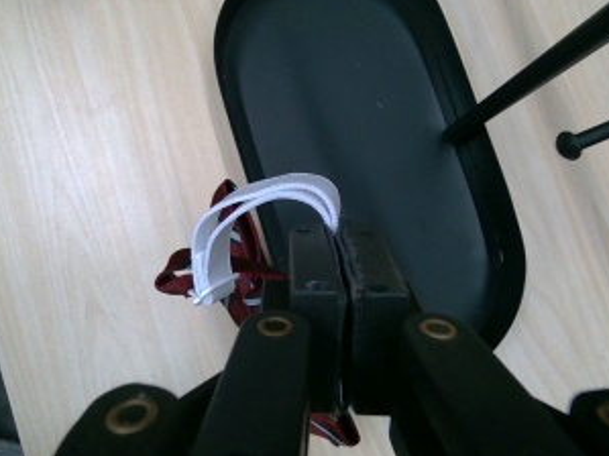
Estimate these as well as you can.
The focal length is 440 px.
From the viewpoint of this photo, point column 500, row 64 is 32.3 centimetres away.
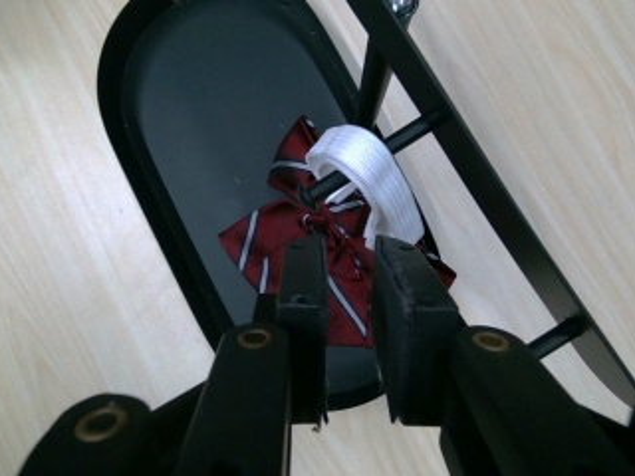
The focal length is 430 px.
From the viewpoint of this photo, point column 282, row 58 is 29.4 centimetres away.
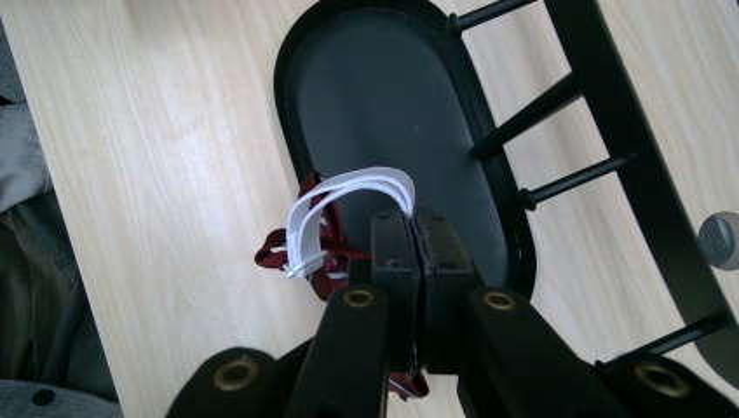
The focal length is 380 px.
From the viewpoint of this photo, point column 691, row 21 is 32.5 centimetres away.
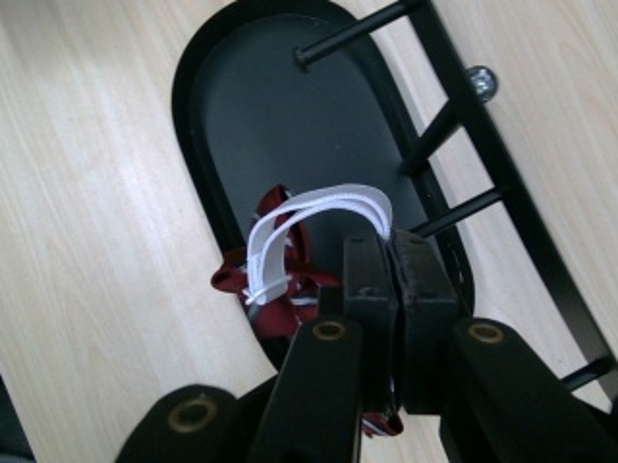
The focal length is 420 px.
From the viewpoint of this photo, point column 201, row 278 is 32.0 centimetres away.
